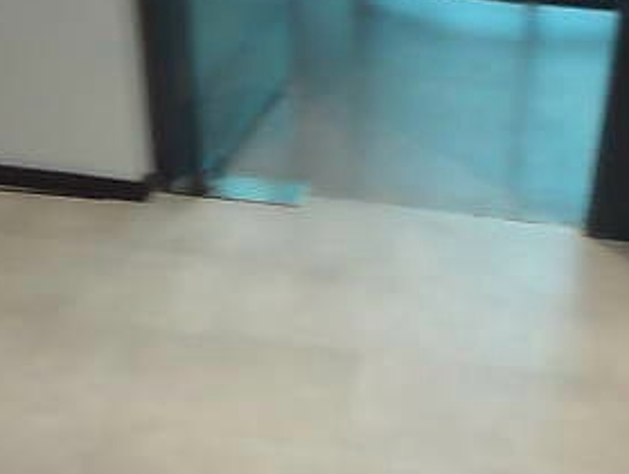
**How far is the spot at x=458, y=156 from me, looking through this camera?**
About 2.90 metres.

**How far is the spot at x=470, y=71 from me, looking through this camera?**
About 3.61 metres.

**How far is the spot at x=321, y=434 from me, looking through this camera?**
About 1.73 metres.

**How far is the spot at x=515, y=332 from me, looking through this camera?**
About 2.03 metres.

